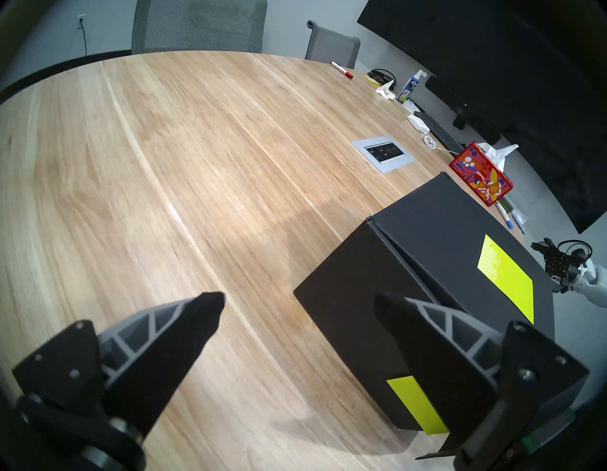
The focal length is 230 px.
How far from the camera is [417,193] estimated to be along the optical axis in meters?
0.230

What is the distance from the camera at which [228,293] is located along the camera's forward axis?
0.252 meters

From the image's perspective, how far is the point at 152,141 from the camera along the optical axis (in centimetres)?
32.5

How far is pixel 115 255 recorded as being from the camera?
223mm

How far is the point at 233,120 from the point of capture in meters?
0.433

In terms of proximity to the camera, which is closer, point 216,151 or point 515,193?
point 216,151

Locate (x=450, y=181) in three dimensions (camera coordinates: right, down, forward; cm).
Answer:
(19.8, -6.9, 28.9)

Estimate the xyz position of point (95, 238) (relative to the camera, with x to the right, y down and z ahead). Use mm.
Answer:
(-226, 5, 221)

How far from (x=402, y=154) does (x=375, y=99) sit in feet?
1.409

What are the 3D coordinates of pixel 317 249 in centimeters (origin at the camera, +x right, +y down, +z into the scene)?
(2.4, 2.3, 33.9)

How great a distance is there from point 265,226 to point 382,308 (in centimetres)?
24.4

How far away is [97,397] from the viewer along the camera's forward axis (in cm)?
3.9

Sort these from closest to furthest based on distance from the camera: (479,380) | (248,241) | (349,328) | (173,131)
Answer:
(479,380) → (349,328) → (248,241) → (173,131)

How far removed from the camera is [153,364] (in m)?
0.061

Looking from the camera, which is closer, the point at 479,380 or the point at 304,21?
the point at 479,380

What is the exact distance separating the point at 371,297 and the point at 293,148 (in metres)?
0.362

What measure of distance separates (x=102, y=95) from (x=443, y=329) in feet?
1.845

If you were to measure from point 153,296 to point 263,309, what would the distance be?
0.117m

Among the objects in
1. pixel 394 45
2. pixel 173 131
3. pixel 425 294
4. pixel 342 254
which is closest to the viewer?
pixel 425 294

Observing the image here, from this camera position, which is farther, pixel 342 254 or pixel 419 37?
pixel 419 37

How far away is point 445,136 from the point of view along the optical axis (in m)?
1.069

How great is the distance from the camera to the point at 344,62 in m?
1.138

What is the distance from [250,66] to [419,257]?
28.49 inches
